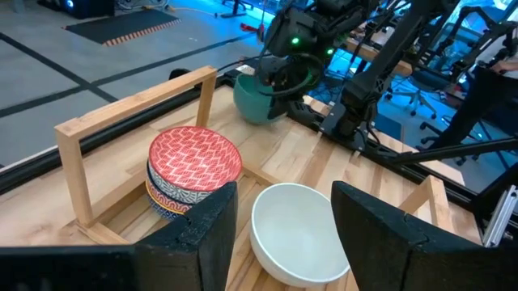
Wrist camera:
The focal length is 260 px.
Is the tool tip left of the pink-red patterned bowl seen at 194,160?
no
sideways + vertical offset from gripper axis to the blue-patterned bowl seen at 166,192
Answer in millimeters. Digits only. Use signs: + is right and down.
[-126, 104]
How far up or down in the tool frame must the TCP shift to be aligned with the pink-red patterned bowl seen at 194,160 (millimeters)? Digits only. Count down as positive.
77
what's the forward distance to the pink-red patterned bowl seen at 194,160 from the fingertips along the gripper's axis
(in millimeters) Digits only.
220
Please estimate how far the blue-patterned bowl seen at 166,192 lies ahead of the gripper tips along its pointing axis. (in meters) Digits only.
0.182
